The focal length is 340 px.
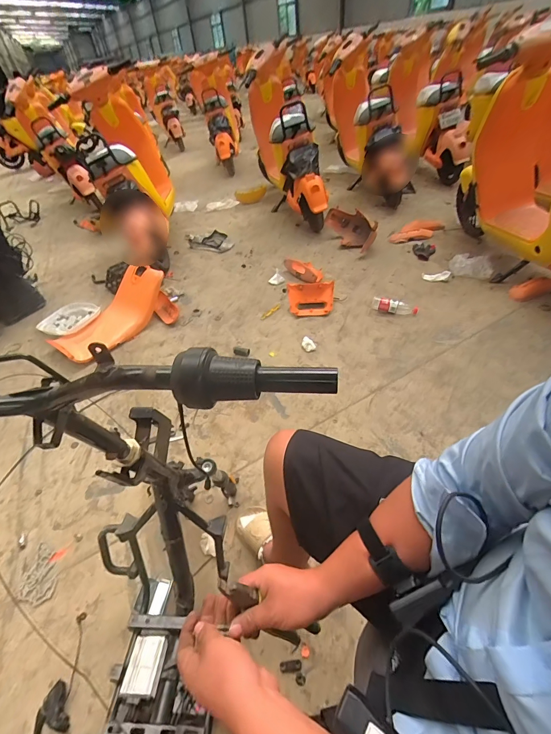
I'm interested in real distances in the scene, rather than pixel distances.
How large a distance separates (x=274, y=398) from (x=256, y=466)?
29.1 cm

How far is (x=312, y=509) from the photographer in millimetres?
541

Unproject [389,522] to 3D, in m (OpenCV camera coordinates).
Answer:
(0.147, 0.200, 0.440)

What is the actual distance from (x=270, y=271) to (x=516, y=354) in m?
1.378

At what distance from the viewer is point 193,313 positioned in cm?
190.3

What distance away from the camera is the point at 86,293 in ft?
7.057

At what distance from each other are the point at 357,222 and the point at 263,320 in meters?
1.091

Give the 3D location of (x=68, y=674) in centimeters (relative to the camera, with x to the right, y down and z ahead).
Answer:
(-49.3, 73.3, 81.5)

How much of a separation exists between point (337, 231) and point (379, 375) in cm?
141.7

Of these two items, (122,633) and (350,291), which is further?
(350,291)

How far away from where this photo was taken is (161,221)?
86.82 inches

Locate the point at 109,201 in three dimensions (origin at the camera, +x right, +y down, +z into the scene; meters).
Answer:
(-0.997, -0.997, 2.055)

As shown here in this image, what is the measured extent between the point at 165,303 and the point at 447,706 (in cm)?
186.4

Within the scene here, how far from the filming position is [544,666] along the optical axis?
261 millimetres

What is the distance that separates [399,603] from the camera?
403mm

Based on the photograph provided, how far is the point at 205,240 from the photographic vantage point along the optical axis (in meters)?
2.464

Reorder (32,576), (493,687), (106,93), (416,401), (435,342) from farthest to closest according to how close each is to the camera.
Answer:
(106,93) → (435,342) → (416,401) → (32,576) → (493,687)

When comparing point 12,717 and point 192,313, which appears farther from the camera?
point 192,313

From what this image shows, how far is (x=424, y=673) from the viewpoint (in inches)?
14.55

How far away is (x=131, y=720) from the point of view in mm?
681

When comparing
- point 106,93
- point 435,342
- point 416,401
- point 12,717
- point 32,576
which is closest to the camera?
point 12,717

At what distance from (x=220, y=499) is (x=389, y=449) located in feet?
1.965

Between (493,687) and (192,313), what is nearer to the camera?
(493,687)
